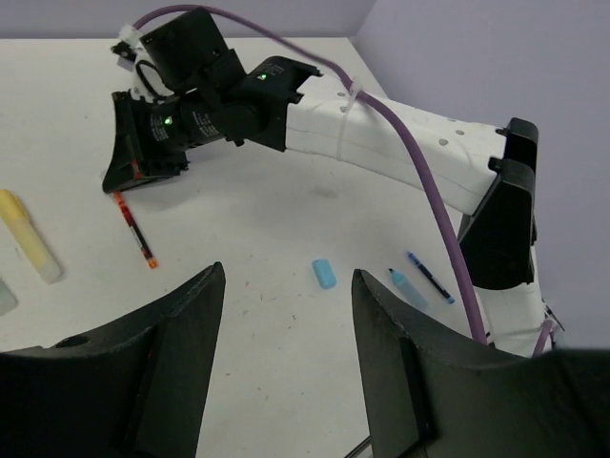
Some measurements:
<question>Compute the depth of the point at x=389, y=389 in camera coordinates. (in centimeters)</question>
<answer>8.8 centimeters.</answer>
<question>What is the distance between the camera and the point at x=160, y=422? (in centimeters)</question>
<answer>8.5 centimeters.</answer>
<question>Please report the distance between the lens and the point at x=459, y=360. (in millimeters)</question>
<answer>63 millimeters.</answer>
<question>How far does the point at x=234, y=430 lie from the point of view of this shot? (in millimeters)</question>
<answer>423 millimeters.</answer>
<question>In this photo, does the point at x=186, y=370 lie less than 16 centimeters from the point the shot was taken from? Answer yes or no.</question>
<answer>Yes.</answer>
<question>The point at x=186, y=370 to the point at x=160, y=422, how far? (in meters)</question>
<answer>0.018 meters.</answer>
